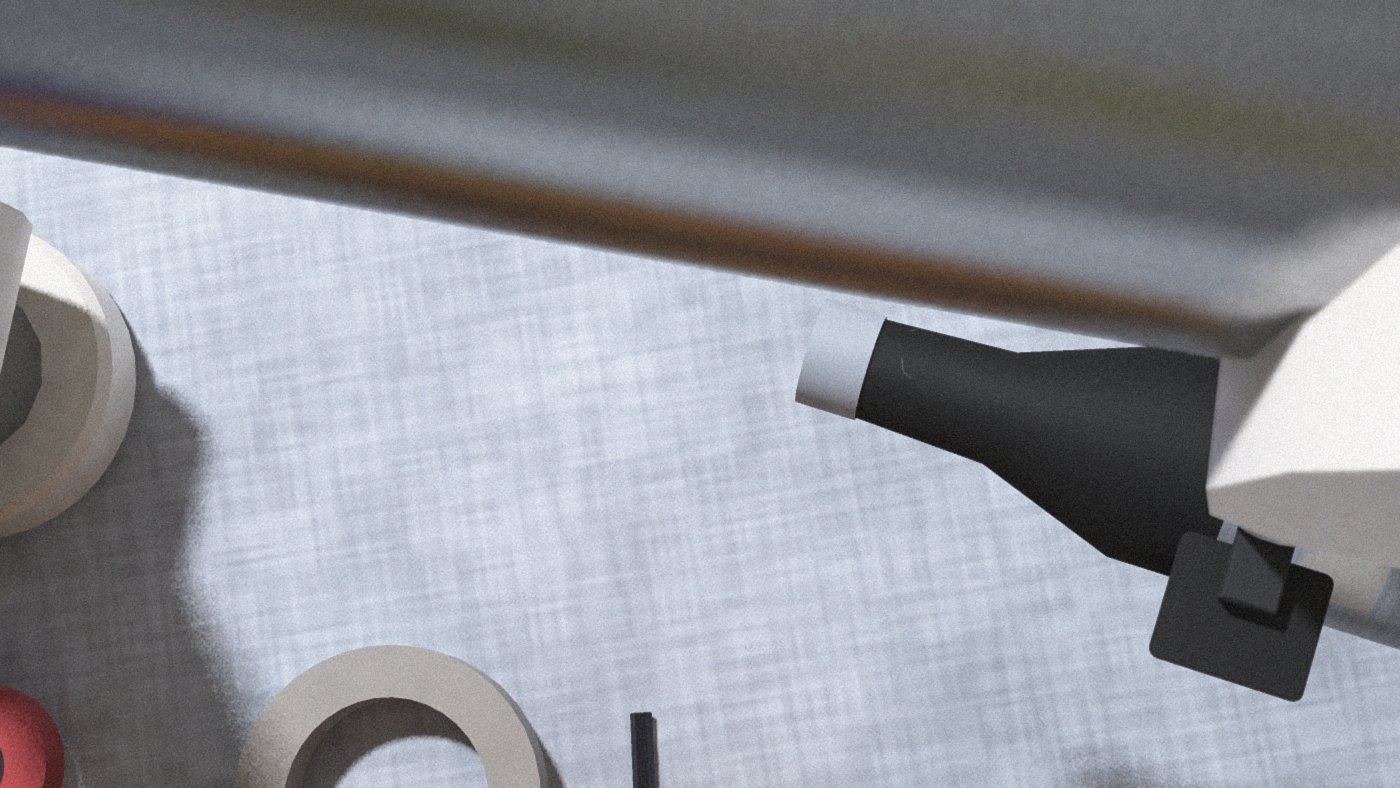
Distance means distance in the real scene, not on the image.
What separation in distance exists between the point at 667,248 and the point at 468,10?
3.8cm

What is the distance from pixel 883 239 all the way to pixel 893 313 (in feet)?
1.800

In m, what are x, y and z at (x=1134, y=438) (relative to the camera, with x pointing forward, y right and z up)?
(0.488, 0.111, -0.011)

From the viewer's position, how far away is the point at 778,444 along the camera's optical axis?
741 millimetres

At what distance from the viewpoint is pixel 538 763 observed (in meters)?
0.706

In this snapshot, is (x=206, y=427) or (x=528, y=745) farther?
(x=206, y=427)

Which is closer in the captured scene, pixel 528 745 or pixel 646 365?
pixel 528 745

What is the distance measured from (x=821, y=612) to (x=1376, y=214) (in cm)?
54.4

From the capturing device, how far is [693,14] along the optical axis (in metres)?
0.187

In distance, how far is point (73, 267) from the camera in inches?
28.88

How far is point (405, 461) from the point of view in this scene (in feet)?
2.450

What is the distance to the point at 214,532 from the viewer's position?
2.445ft

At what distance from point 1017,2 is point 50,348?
0.605 meters

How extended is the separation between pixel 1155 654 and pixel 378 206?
0.252m

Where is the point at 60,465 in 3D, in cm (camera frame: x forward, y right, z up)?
(71.7, -24.0, -2.7)

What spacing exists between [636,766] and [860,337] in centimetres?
26.3

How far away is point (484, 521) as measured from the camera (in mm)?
741

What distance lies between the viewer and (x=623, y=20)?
18.7 centimetres

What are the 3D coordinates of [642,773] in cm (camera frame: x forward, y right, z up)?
(71.4, -2.2, -14.2)

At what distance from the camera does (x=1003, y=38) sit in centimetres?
18.9
